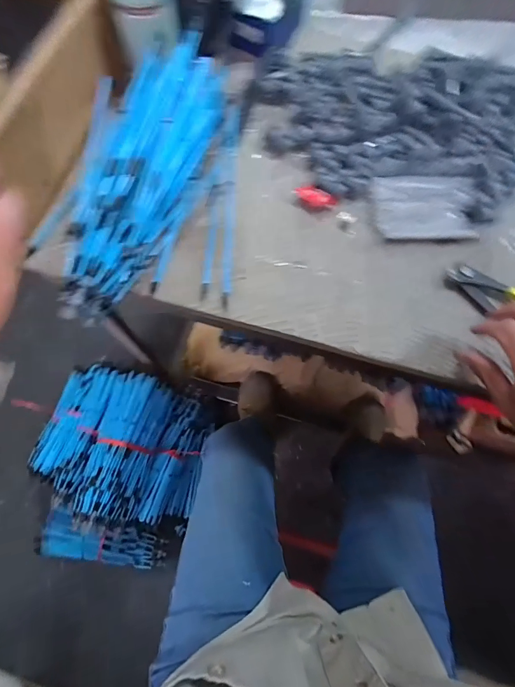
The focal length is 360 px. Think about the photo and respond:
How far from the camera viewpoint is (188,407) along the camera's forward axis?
835 millimetres

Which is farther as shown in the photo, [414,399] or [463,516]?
[463,516]

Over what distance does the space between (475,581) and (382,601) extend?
87.1 cm

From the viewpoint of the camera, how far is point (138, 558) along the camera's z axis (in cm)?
88.2

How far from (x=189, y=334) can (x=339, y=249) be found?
25.68 inches

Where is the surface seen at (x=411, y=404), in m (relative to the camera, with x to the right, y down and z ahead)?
(0.392, 0.156, 0.915)

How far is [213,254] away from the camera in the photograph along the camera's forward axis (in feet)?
1.268

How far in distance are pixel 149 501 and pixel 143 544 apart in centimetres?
21.2

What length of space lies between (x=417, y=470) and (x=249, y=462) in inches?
10.12

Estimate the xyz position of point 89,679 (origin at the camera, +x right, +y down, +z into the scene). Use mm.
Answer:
(-414, 827, 885)

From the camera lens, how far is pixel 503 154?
0.418m

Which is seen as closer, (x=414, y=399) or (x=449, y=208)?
(x=449, y=208)

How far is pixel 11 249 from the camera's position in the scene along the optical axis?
0.816 feet

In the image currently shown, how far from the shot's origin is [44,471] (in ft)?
2.704

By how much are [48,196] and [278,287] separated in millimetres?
284

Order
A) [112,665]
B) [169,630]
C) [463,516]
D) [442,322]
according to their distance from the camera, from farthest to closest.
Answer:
[463,516] → [112,665] → [169,630] → [442,322]

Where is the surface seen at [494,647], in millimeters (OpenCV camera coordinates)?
(662, 851, 1006)

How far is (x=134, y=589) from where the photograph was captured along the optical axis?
93.6 centimetres

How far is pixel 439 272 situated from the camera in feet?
1.282

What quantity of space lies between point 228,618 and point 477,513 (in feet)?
3.059

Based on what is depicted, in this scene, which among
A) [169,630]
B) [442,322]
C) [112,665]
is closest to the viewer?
[442,322]

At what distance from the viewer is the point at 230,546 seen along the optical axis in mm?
477

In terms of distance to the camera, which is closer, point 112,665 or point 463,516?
point 112,665
